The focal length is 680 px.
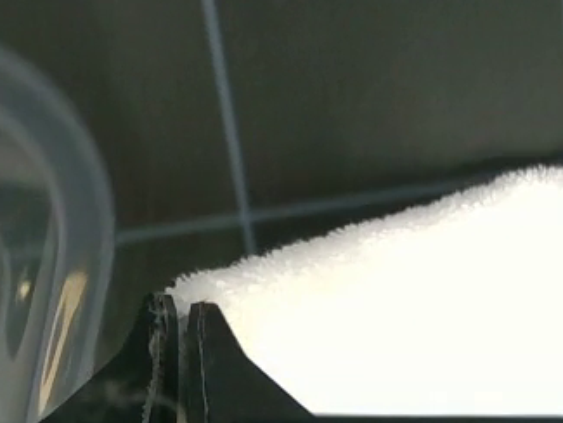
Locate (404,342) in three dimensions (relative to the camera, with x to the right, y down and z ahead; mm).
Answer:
(39, 43, 226)

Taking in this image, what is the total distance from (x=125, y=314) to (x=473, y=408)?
120 millimetres

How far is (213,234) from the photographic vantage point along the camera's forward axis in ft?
0.75

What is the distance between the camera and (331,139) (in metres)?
0.22

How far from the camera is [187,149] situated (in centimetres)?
22.4

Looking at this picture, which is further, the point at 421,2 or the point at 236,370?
the point at 421,2

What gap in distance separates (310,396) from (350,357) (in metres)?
0.02

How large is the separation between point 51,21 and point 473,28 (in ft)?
0.44

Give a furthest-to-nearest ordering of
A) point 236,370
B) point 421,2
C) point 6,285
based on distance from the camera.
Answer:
point 6,285
point 421,2
point 236,370

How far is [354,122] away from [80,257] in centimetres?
10.4

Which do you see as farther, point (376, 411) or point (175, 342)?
point (376, 411)

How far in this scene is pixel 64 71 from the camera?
22.3 cm

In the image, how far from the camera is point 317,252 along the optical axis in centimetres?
22.6

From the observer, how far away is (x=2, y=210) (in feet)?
0.76

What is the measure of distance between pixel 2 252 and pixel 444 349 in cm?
15.5

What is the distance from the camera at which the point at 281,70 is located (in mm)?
219

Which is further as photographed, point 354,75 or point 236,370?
point 354,75

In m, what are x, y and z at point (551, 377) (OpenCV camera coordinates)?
(0.085, 0.052, 0.224)

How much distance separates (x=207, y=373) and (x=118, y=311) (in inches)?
5.76

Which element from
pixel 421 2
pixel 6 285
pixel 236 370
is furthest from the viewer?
pixel 6 285

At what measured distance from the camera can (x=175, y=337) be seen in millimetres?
114

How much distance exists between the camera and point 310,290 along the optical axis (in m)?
0.23

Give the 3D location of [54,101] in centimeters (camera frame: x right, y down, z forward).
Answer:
(-7.7, -3.7, 22.5)
